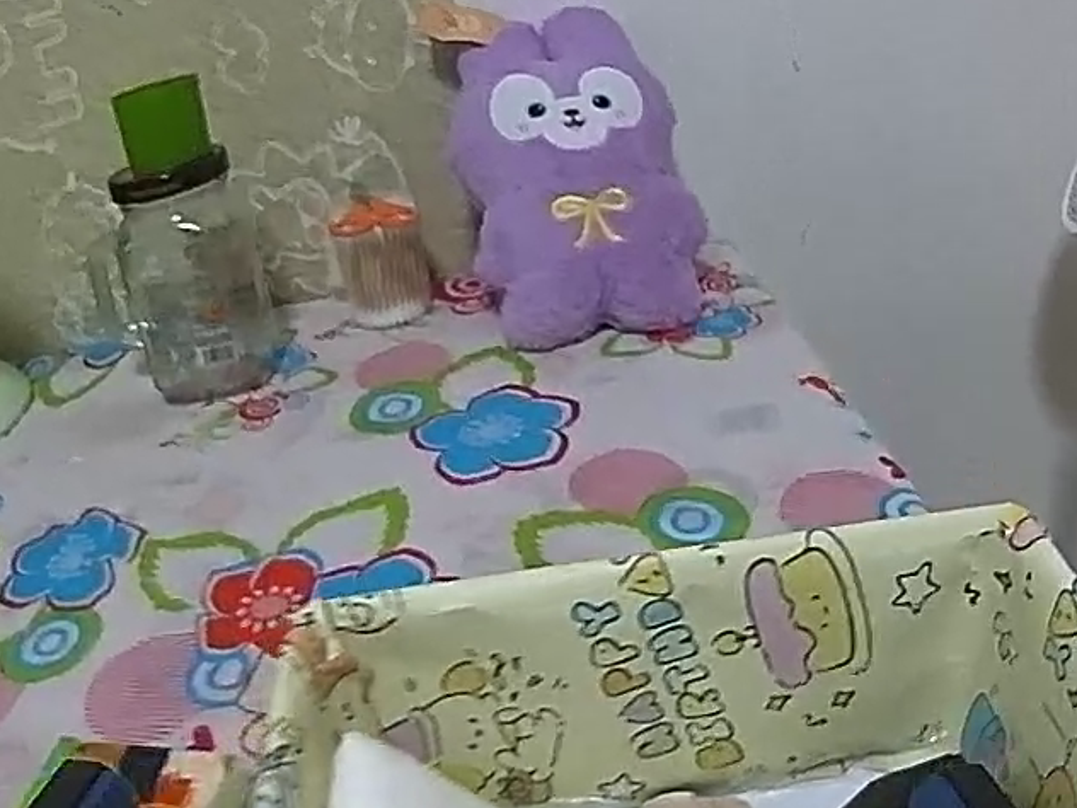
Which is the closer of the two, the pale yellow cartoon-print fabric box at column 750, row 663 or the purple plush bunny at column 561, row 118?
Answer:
the pale yellow cartoon-print fabric box
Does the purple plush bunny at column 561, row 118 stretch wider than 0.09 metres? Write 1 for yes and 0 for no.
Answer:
1
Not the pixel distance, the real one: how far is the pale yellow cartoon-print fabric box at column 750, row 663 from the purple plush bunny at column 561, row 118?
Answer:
17 inches
